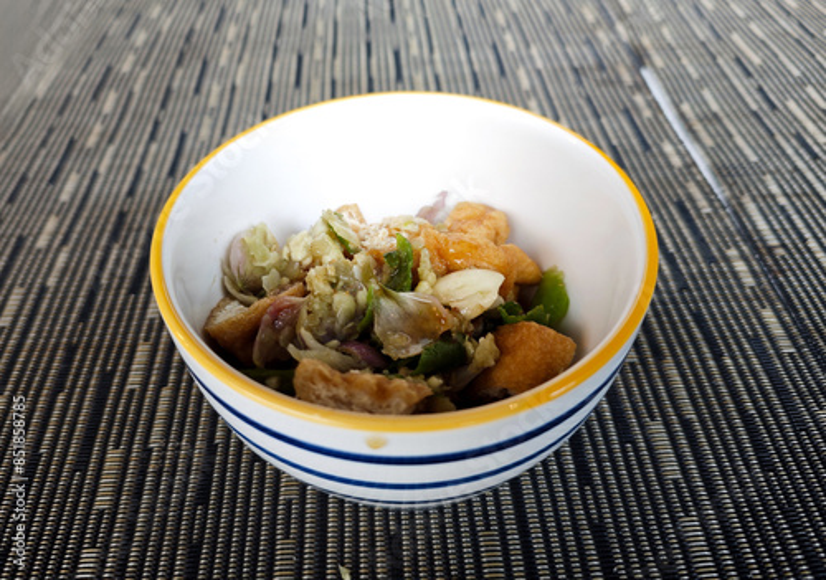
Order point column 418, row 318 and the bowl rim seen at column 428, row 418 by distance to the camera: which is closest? bowl rim seen at column 428, row 418
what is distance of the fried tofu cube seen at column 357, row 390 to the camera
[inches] 8.4
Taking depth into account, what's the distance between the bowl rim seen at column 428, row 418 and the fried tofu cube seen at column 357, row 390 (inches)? 1.1
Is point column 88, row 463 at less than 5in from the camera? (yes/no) no
